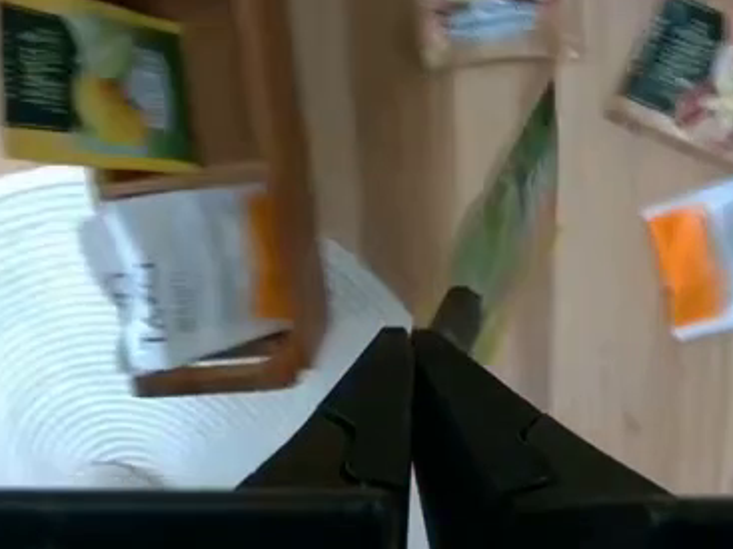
How far off is point (48, 468) from whoever took this picture?
A) 514mm
B) 360mm
B
How far off is point (62, 516) from whoever took this picture?
A) 34mm
B) 72mm
C) 8mm
D) 16mm
A
How far off is point (358, 416) from whoever took this picture?
A) 238mm
B) 132mm
C) 73mm
D) 41mm
C
How far off is point (434, 54) from whoever took this picture?
A) 865mm
B) 481mm
C) 268mm
C
How far off is point (680, 390) from whoever took this picture?
A) 167mm
B) 307mm
C) 563mm
B
How far off is point (64, 102) from whoever took this picture?
A) 140mm
B) 359mm
C) 224mm
D) 575mm
C
Range to point (430, 354)?
A) 66mm
B) 95mm
C) 136mm
B
What's the spatial distance between point (430, 354) and point (434, 54)?
A) 203mm
B) 96mm
A
